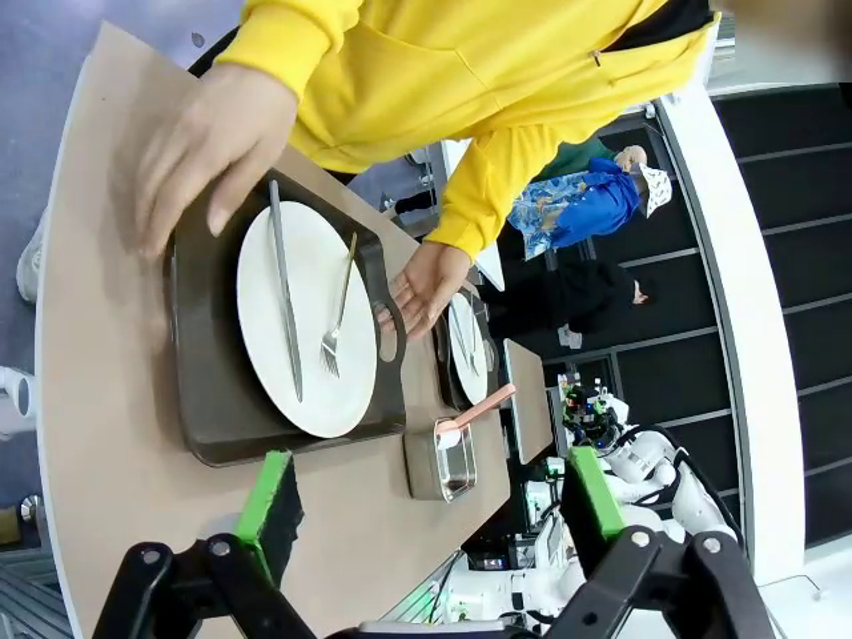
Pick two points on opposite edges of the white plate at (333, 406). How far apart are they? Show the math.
Real size ≈ 22.2 cm
Edge pixels: (283, 241), (339, 435)
Size in pixels = √((339 − 283)² + (435 − 241)²) = 202 px
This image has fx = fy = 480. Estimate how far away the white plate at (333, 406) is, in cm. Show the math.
Distance = focal length × real size ÷ size in pixels = 480 × 22.2 ÷ 202 = 52.8 cm
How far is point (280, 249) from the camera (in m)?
0.497
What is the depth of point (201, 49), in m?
1.543
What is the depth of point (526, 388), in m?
2.460
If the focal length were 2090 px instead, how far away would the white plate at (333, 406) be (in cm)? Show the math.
Distance = focal length × real size ÷ size in pixels = 2090 × 22.2 ÷ 202 = 229.7 cm
